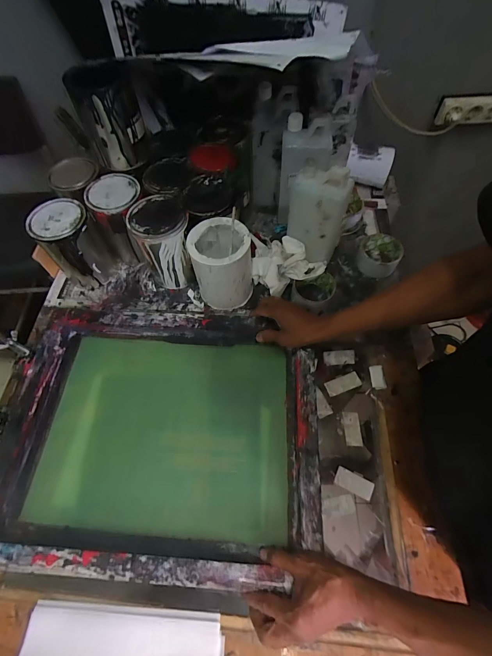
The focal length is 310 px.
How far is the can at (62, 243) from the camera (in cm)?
63.7
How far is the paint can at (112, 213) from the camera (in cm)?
66.7
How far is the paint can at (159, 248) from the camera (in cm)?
62.3
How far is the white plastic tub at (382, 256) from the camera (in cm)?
64.9
